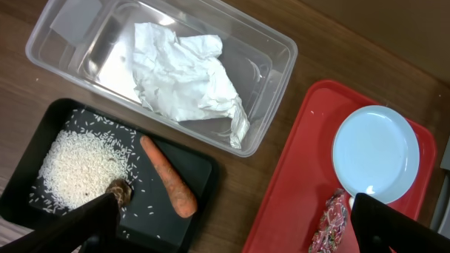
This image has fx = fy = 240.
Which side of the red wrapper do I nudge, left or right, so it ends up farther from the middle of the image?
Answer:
left
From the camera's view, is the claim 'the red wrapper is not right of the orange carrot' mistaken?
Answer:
yes
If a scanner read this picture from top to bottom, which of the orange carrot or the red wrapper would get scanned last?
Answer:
the red wrapper
